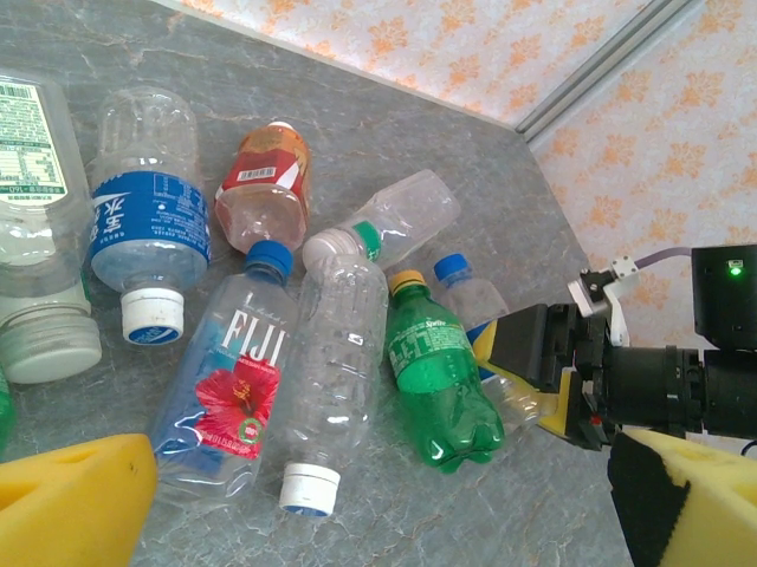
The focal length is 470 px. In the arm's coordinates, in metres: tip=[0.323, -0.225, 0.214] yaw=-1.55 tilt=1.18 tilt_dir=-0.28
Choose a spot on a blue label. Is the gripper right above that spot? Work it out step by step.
Blue label: pixel (140, 206)
Going straight down, the gripper lands at: (145, 552)
Offset right in the image ≈ -0.060 m
Offset up in the image ≈ 0.151 m
Image right, in the arm's axes = (cos(yaw), sin(yaw)) = (cos(-1.55), sin(-1.55)) = (0.021, -1.000)
Image up, in the arm's axes = (-sin(yaw), cos(yaw)) = (1.000, 0.021)
Move = offset right × image right + offset up × image up = -0.060 × (0.021, -1.000) + 0.151 × (1.000, 0.021) = (0.150, 0.063) m
Target = tip + move = (0.323, -0.225) + (0.150, 0.063) = (0.473, -0.162) m
Length of the move = √(0.150² + 0.063²) = 0.163 m
Lined up (within 0.02 m)? 0.163 ≥ 0.02, so no
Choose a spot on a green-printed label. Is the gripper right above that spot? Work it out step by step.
Green-printed label: pixel (427, 337)
Going straight down, the gripper lands at: (145, 552)
Offset right in the image ≈ 0.142 m
Offset up in the image ≈ 0.141 m
Image right, in the arm's axes = (cos(yaw), sin(yaw)) = (cos(-1.55), sin(-1.55)) = (0.021, -1.000)
Image up, in the arm's axes = (-sin(yaw), cos(yaw)) = (1.000, 0.021)
Move = offset right × image right + offset up × image up = 0.142 × (0.021, -1.000) + 0.141 × (1.000, 0.021) = (0.144, -0.139) m
Target = tip + move = (0.323, -0.225) + (0.144, -0.139) = (0.467, -0.364) m
Length of the move = √(0.144² + (-0.139)²) = 0.200 m
Lined up (within 0.02 m)? 0.200 ≥ 0.02, so no
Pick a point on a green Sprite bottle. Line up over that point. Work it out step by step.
Green Sprite bottle: pixel (453, 422)
Going straight down, the gripper lands at: (145, 552)
Offset right in the image ≈ 0.156 m
Offset up in the image ≈ 0.081 m
Image right, in the arm's axes = (cos(yaw), sin(yaw)) = (cos(-1.55), sin(-1.55)) = (0.021, -1.000)
Image up, in the arm's axes = (-sin(yaw), cos(yaw)) = (1.000, 0.021)
Move = offset right × image right + offset up × image up = 0.156 × (0.021, -1.000) + 0.081 × (1.000, 0.021) = (0.084, -0.154) m
Target = tip + move = (0.323, -0.225) + (0.084, -0.154) = (0.407, -0.379) m
Length of the move = √(0.084² + (-0.154)²) = 0.175 m
Lined up already (within 0.02 m)? 0.175 ≥ 0.02, so no
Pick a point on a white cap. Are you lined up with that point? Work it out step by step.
White cap: pixel (311, 484)
Going straight down, the gripper lands at: (145, 552)
Offset right in the image ≈ 0.065 m
Offset up in the image ≈ 0.033 m
Image right, in the arm's axes = (cos(yaw), sin(yaw)) = (cos(-1.55), sin(-1.55)) = (0.021, -1.000)
Image up, in the arm's axes = (-sin(yaw), cos(yaw)) = (1.000, 0.021)
Move = offset right × image right + offset up × image up = 0.065 × (0.021, -1.000) + 0.033 × (1.000, 0.021) = (0.034, -0.064) m
Target = tip + move = (0.323, -0.225) + (0.034, -0.064) = (0.357, -0.289) m
Length of the move = √(0.034² + (-0.064)²) = 0.072 m
Lined up (within 0.02 m)? 0.072 ≥ 0.02, so no
